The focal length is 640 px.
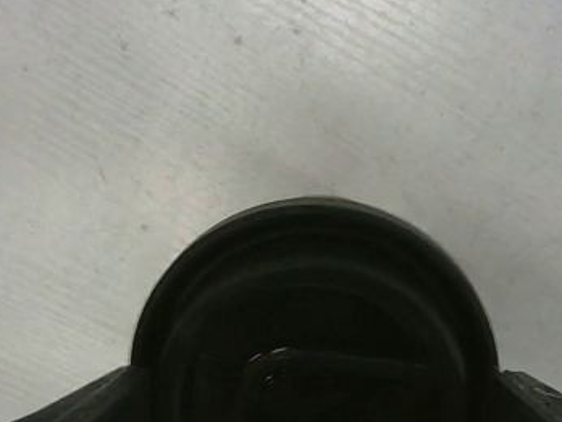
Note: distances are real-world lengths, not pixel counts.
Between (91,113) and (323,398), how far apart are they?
143 mm

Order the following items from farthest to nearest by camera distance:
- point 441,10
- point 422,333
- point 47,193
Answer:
point 47,193, point 441,10, point 422,333

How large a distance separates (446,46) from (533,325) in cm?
10.9

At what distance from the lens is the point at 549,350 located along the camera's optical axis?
23.6 cm

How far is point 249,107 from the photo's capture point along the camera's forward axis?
22.9 cm

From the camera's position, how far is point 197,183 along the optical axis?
9.29 inches

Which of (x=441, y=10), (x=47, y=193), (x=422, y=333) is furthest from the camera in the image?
(x=47, y=193)

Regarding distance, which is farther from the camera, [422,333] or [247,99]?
[247,99]

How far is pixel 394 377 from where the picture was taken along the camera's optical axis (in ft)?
0.451

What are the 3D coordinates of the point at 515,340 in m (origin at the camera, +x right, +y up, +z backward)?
(0.091, -0.050, -0.237)

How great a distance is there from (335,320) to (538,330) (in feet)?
0.434

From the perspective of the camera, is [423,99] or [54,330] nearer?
[423,99]

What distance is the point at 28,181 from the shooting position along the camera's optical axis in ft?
0.792

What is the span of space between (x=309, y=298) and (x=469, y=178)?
0.370 ft

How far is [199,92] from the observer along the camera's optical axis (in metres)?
0.230

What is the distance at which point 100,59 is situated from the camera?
0.756 feet

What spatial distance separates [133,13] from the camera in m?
0.227

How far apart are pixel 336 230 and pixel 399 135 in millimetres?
95

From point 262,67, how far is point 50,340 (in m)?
0.134

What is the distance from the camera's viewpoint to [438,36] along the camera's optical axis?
8.62 inches

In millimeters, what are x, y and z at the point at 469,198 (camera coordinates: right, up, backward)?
(68, 5, -228)

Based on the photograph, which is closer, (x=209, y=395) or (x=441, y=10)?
(x=209, y=395)

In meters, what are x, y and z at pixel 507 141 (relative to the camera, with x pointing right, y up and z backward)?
(0.080, 0.025, -0.223)
